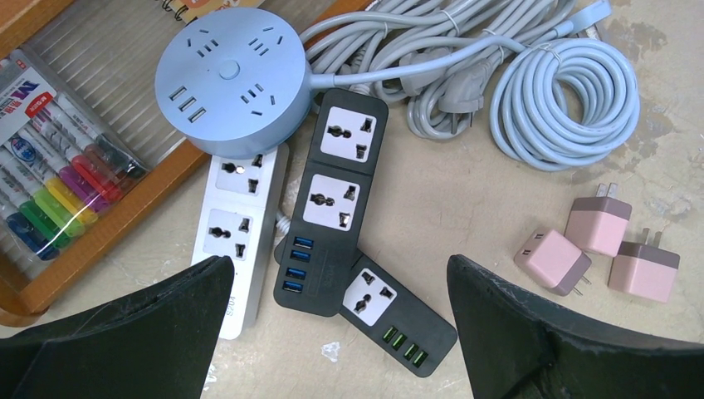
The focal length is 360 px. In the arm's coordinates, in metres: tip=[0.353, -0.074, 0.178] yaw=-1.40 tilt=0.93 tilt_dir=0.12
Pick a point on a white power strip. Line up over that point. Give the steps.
White power strip: at (245, 180)
Where the gripper would land: (336, 252)
Offset right in the image ≈ -0.068 m
Offset up in the image ≈ 0.052 m
Image right, in the arm's axes = (cos(yaw), sin(yaw)) = (cos(-1.40), sin(-1.40)) = (0.170, -0.985)
Image up, in the arm's axes = (-sin(yaw), cos(yaw)) = (0.985, 0.170)
Move = offset right * image right + offset up * image up = -0.068 * (0.170, -0.985) + 0.052 * (0.985, 0.170) = (0.040, 0.076) m
New position = tip + move = (0.353, -0.074) + (0.040, 0.076) = (0.393, 0.002) m
Length of the move = sqrt(0.040^2 + 0.076^2) = 0.086 m
Lined up to begin with (within 0.02 m)? 0.086 >= 0.02, so no
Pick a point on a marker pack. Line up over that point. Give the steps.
Marker pack: at (71, 169)
Where the gripper would land: (336, 252)
Offset right in the image ≈ -0.199 m
Offset up in the image ≈ 0.060 m
Image right, in the arm's axes = (cos(yaw), sin(yaw)) = (cos(-1.40), sin(-1.40)) = (0.170, -0.985)
Image up, in the arm's axes = (-sin(yaw), cos(yaw)) = (0.985, 0.170)
Move = offset right * image right + offset up * image up = -0.199 * (0.170, -0.985) + 0.060 * (0.985, 0.170) = (0.025, 0.206) m
New position = tip + move = (0.353, -0.074) + (0.025, 0.206) = (0.378, 0.132) m
Length of the move = sqrt(0.025^2 + 0.206^2) = 0.208 m
Lined up to begin with (within 0.02 m)? 0.208 >= 0.02, so no
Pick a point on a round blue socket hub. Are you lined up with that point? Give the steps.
Round blue socket hub: at (233, 70)
Where the gripper would land: (336, 252)
Offset right in the image ≈ -0.072 m
Offset up in the image ≈ 0.124 m
Image right, in the arm's axes = (cos(yaw), sin(yaw)) = (cos(-1.40), sin(-1.40)) = (0.170, -0.985)
Image up, in the arm's axes = (-sin(yaw), cos(yaw)) = (0.985, 0.170)
Move = offset right * image right + offset up * image up = -0.072 * (0.170, -0.985) + 0.124 * (0.985, 0.170) = (0.110, 0.092) m
New position = tip + move = (0.353, -0.074) + (0.110, 0.092) = (0.463, 0.018) m
Length of the move = sqrt(0.110^2 + 0.092^2) = 0.143 m
Lined up (within 0.02 m)? 0.143 >= 0.02, so no
